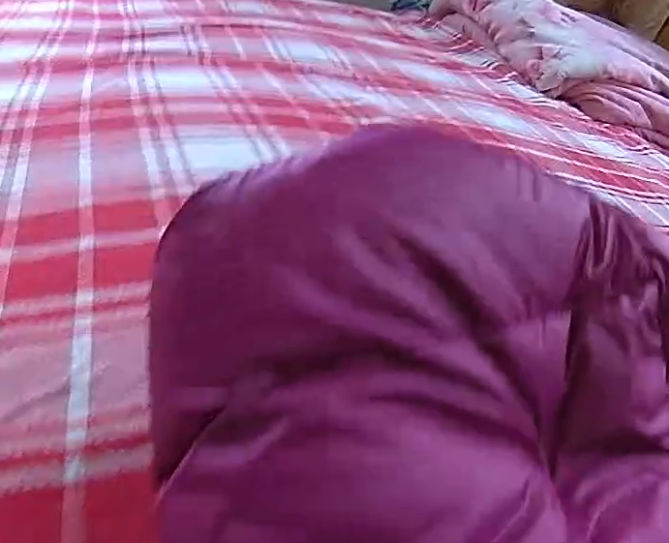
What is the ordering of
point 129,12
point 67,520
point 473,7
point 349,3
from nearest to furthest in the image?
1. point 67,520
2. point 129,12
3. point 473,7
4. point 349,3

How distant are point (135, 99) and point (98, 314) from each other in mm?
255

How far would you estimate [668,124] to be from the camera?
822mm

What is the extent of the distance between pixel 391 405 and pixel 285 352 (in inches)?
0.98

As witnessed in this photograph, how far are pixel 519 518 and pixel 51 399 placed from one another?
0.146 metres

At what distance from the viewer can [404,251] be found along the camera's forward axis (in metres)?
0.136

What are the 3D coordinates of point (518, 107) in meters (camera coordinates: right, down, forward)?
(0.219, -0.206, 0.682)

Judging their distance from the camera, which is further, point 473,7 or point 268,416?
point 473,7

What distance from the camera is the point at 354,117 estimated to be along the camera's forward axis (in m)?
0.468

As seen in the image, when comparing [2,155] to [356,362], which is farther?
[2,155]

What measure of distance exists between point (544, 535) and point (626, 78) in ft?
2.943

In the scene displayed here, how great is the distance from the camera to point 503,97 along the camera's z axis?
71.5cm

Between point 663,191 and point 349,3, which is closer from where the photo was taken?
point 663,191

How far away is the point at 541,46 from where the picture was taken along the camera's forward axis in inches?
33.84

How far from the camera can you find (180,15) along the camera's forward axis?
2.440 ft

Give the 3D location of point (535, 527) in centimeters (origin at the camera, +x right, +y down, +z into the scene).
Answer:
(4.2, 5.0, 10.8)

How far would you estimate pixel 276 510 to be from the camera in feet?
0.344

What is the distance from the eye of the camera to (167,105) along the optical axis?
412mm

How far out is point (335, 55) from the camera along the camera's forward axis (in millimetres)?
672

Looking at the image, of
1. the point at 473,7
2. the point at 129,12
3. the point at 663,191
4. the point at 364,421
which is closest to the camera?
the point at 364,421

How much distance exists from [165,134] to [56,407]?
23.4 centimetres

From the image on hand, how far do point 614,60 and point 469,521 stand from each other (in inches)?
36.20

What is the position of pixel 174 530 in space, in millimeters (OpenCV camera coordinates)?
(-32, 51, 109)
